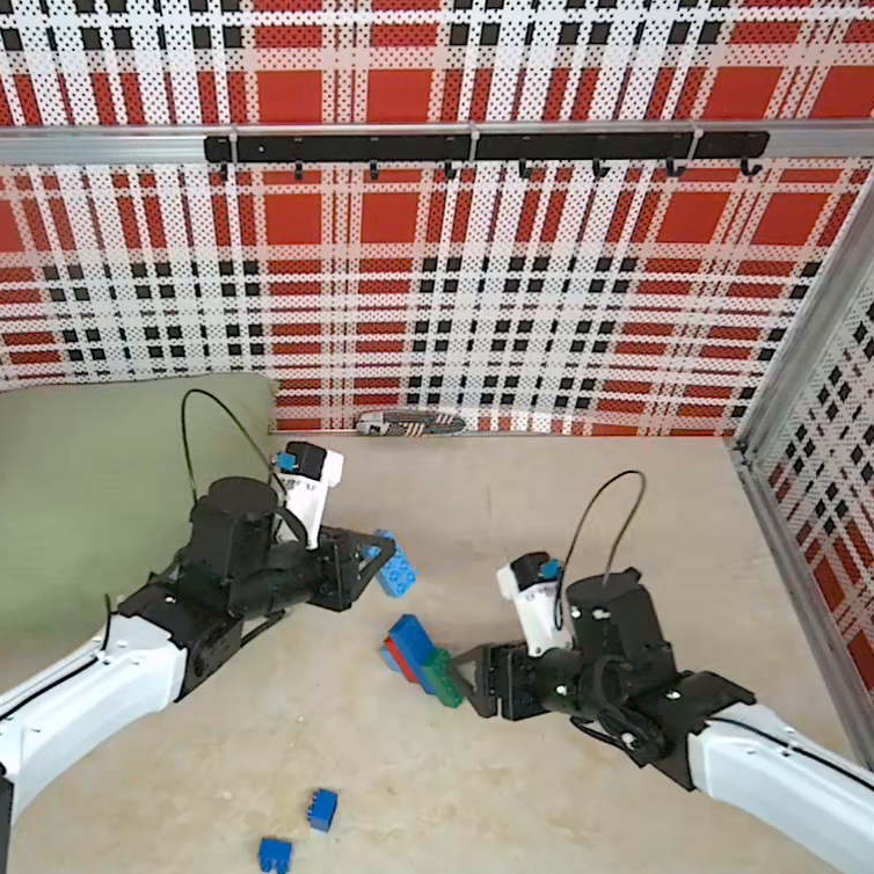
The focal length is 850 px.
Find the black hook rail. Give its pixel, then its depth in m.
(221, 148), 0.895 m
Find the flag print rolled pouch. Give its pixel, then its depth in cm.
(378, 421), 123.2 cm
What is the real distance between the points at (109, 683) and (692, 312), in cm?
93.4
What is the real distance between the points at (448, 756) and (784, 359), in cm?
72.0
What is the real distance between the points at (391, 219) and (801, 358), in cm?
58.4
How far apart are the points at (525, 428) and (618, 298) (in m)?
0.237
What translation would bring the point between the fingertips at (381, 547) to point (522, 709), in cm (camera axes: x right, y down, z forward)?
12.2, 14.4, -6.4
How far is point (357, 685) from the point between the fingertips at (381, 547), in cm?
23.3
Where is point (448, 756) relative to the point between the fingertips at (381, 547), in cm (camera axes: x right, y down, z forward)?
8.1, 23.2, 10.4
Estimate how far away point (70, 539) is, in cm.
96.6
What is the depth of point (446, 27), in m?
0.840
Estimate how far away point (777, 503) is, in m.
1.216
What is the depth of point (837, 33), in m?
0.849
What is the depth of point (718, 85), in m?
0.885
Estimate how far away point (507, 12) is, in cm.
83.2
